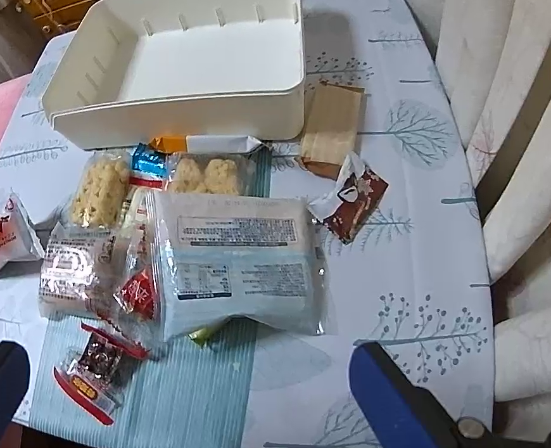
Question: closer one? the spot at (168,376) / the spot at (455,170)
Answer: I'd say the spot at (168,376).

Question: distance the spot at (288,431) and the spot at (461,66)
Answer in cm. Round it.
Answer: Best guess: 40 cm.

Question: Is the spot at (422,185) nearer than 20 cm to the camera or not? Write 1 for yes and 0 for no.
Answer: 0

Question: how far apart the spot at (425,68) and the spot at (455,170)
Answer in cm. Round it.
Answer: Estimated: 15 cm.

Question: Tell me the distance between the camera and the spot at (304,133). Answer in cm. Round it.
Answer: Roughly 41 cm.

